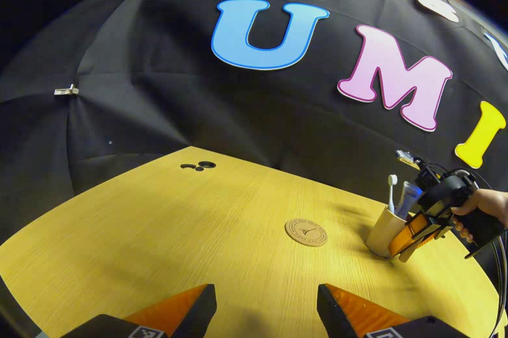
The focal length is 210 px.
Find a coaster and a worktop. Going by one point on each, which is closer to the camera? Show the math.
Coaster: at (306, 231), depth: about 39.6 cm
Worktop: at (192, 237), depth: about 30.1 cm
Compare the depths: 30.1 < 39.6
Answer: worktop
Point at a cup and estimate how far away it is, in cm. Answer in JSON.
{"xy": [386, 233], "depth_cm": 36.4}
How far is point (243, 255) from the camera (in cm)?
29.4
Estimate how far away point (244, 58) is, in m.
0.458
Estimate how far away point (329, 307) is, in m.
0.116
